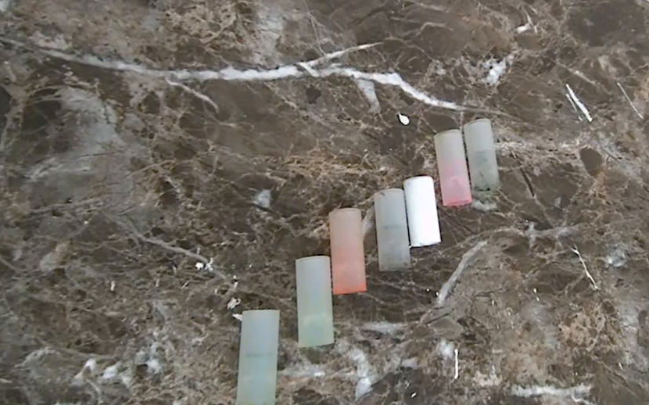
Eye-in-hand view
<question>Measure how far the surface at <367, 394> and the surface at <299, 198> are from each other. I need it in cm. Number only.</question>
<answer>9.0</answer>
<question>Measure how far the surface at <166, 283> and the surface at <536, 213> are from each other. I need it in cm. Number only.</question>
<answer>19.0</answer>
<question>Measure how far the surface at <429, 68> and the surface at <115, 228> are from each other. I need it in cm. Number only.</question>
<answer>17.1</answer>
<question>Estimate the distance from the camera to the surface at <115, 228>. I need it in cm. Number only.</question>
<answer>24.3</answer>
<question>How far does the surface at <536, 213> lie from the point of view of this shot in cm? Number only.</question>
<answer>28.2</answer>
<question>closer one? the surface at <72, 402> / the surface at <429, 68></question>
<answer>surface at <72, 402></answer>
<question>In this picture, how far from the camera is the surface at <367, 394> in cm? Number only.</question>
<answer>24.8</answer>
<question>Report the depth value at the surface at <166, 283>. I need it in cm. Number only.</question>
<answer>24.2</answer>
